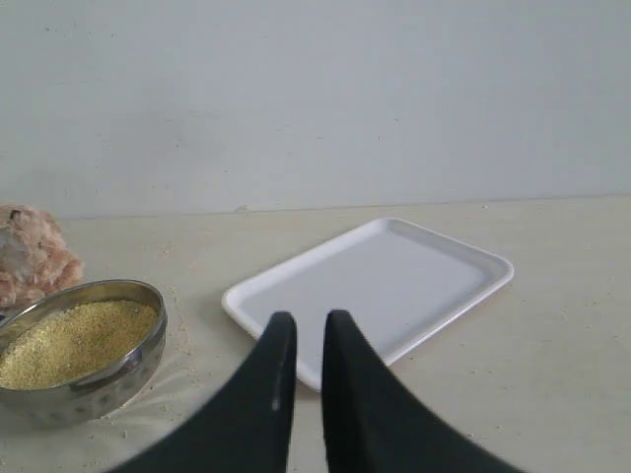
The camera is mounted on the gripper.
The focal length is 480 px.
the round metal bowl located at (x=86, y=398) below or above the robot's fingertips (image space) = below
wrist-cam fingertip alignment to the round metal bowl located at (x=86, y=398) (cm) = left 15.7, down 17.0
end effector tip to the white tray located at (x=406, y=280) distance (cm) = 40.9
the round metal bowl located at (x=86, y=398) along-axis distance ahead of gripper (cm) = 17.9
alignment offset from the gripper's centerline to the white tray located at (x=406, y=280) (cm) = right 10.3, down 17.2
